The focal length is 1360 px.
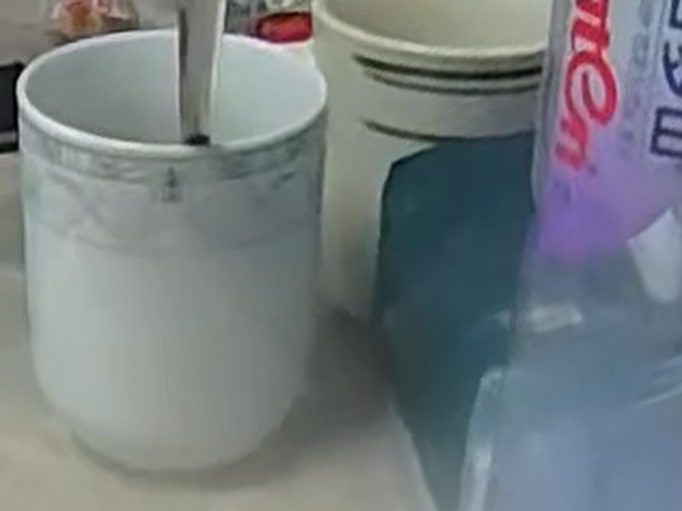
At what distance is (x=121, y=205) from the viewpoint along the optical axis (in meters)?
0.31

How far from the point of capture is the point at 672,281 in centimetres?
30.7

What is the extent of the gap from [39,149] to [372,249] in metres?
0.12

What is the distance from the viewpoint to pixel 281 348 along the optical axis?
0.35 metres

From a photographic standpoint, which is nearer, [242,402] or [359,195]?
[242,402]

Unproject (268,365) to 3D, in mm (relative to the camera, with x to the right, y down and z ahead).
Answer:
(-19, 29, 355)

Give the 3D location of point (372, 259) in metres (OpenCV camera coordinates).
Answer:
(0.009, 0.001, 0.401)

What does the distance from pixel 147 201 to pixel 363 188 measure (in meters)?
0.11

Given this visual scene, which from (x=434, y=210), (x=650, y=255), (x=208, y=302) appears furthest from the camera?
(x=434, y=210)

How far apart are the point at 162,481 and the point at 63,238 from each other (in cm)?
8.0

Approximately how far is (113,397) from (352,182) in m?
0.10

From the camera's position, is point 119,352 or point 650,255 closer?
point 650,255

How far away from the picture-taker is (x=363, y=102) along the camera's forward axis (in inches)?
15.72

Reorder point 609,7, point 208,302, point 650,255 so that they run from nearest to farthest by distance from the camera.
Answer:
point 609,7 → point 650,255 → point 208,302

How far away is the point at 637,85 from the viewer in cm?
21.0

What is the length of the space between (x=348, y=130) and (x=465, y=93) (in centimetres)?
3.7

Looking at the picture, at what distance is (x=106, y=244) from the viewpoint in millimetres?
321

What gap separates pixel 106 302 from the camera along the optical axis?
1.102 ft

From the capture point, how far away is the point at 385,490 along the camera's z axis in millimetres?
360

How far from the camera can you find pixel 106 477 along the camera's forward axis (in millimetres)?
365

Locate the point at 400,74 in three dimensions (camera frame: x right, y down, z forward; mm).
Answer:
(17, -52, 393)

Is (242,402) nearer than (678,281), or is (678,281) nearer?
(678,281)

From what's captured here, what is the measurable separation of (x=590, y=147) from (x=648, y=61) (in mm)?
19
